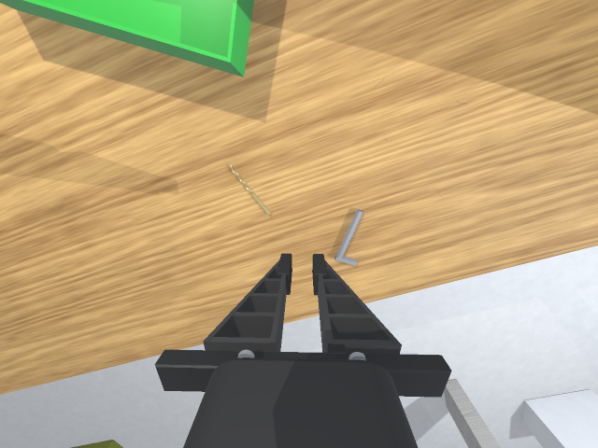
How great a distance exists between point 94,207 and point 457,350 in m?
1.82

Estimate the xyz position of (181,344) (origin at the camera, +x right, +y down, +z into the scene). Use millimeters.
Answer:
(-169, 175, 302)

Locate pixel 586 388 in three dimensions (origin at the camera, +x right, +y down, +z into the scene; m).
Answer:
(1.978, 1.135, 1.436)

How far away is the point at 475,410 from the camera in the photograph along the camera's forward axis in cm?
124.4

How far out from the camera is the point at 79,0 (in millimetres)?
158

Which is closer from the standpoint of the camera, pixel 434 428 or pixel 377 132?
pixel 377 132

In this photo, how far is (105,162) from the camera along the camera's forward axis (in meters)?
0.21

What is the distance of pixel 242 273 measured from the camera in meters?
0.25

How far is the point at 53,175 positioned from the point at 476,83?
0.41 meters

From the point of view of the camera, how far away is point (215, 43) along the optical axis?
0.548ft

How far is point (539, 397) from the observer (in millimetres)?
1476

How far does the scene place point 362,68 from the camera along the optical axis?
0.17 metres

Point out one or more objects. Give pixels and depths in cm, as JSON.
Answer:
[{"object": "hex key", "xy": [348, 239], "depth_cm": 22.8}]

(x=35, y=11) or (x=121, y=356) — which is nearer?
(x=35, y=11)

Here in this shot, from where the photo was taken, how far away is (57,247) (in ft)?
0.80

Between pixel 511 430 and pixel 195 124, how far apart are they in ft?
9.37

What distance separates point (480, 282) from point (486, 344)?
505 mm
